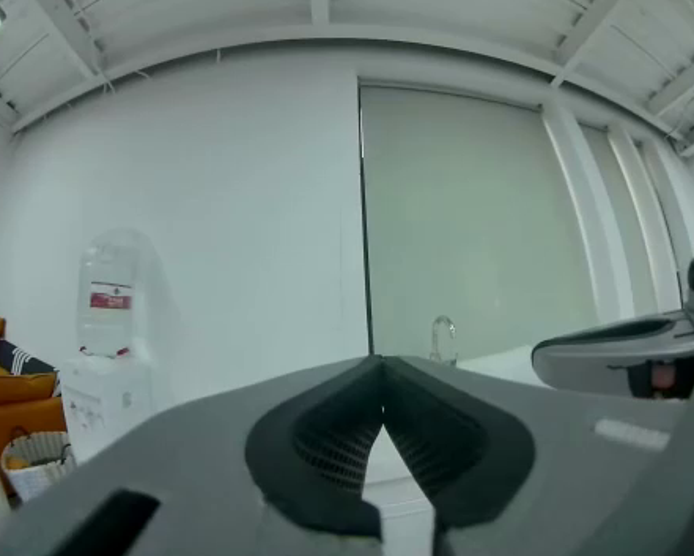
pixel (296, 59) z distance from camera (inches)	47.7
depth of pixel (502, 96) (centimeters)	133.0
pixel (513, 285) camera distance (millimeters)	1156
